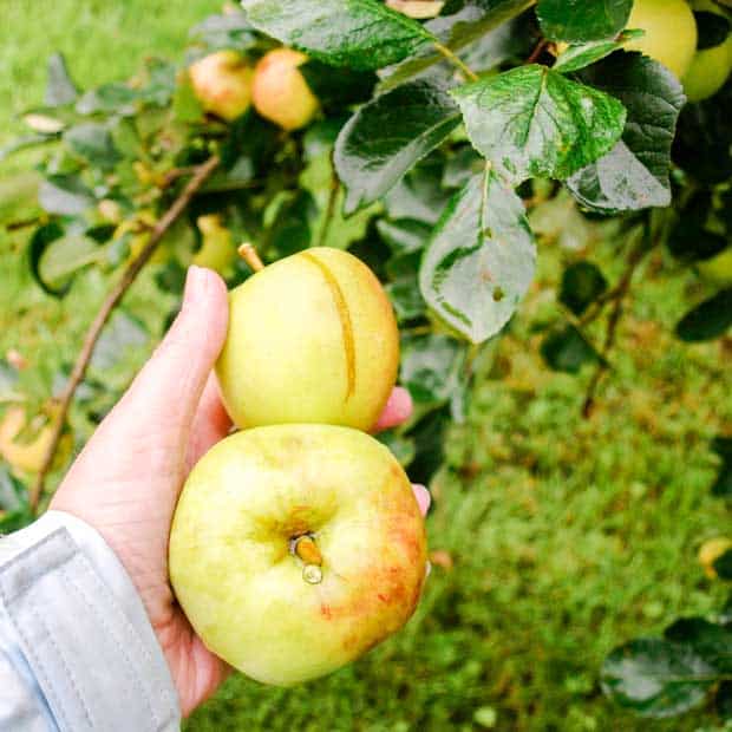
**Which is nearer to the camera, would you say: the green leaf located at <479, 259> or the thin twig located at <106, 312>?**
the green leaf

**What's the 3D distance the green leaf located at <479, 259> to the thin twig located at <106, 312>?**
269 millimetres

